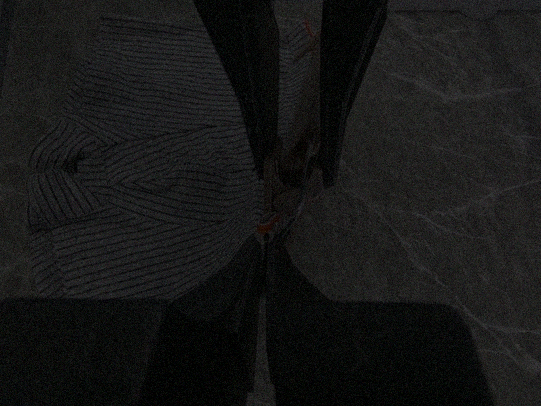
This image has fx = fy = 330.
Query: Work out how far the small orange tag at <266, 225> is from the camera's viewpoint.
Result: about 137 mm
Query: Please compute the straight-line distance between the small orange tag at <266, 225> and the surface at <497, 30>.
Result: about 441 mm
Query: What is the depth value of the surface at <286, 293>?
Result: about 83 mm
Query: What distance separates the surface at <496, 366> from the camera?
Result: about 270 mm
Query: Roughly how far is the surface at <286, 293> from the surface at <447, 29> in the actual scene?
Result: about 435 mm
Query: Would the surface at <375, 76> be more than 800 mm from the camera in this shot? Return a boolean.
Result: false
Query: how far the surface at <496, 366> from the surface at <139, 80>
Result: about 406 mm
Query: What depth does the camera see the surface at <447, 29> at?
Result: about 393 mm
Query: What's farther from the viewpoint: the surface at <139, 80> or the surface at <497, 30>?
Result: the surface at <497, 30>
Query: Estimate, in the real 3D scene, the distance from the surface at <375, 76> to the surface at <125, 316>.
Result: about 375 mm
